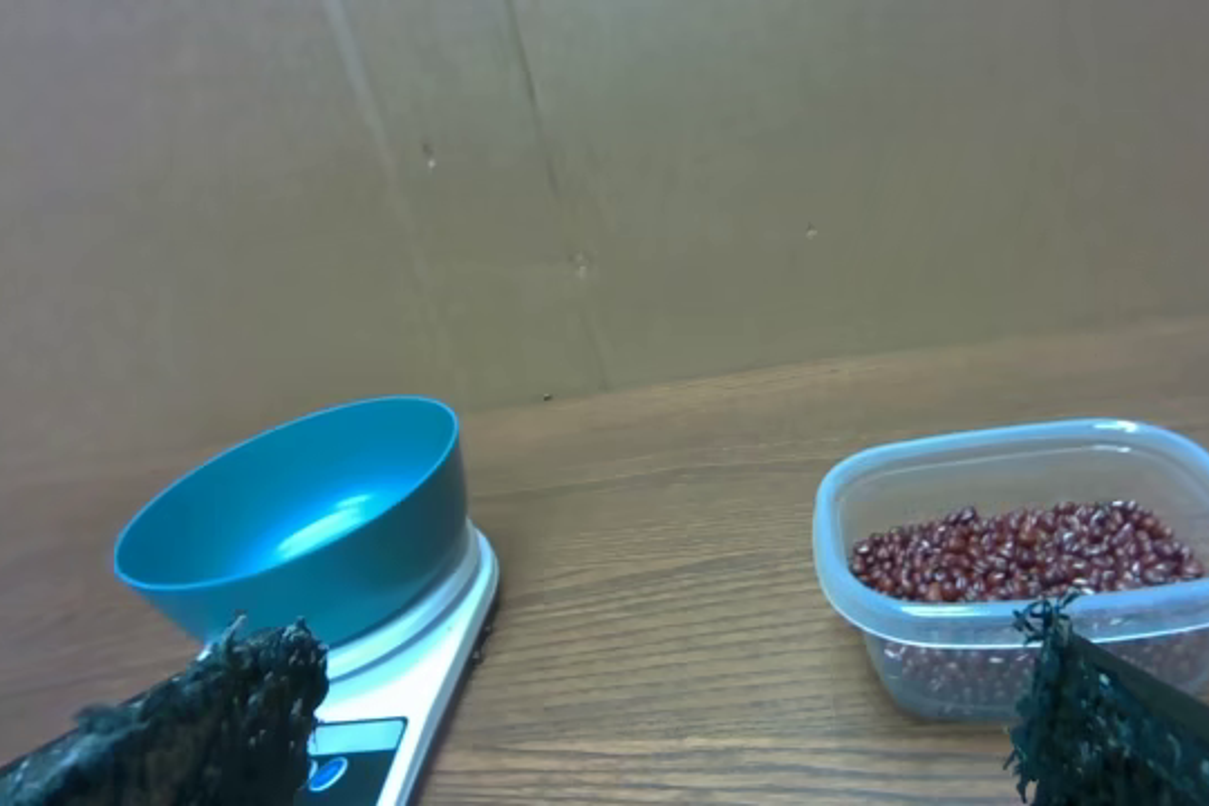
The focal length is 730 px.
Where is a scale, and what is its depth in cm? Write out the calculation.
Pixel: (401, 670)
Opposite edges: (342, 645), (453, 698)
Size in pixels = √((453 - 342)² + (698 - 645)²) = 123 px
True size ≈ 5.9 cm
Distance from the camera = focal length · true size / size in pixels = 730 · 5.9 / 123 = 35.0 cm
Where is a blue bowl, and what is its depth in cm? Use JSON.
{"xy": [345, 547], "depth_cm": 30.9}
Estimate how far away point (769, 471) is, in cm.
47.8
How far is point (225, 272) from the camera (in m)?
0.65
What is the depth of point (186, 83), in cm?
57.8
